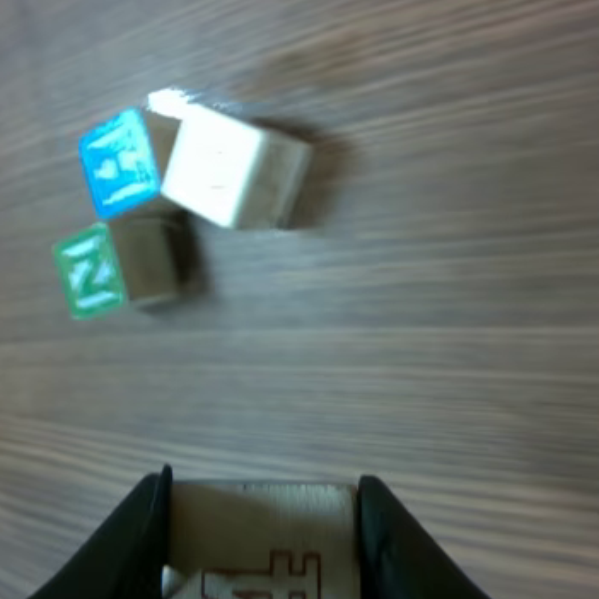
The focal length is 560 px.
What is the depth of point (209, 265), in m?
0.207
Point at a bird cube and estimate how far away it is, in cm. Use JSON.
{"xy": [238, 169], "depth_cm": 16.0}
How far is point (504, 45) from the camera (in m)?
0.147
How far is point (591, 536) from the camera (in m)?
0.151
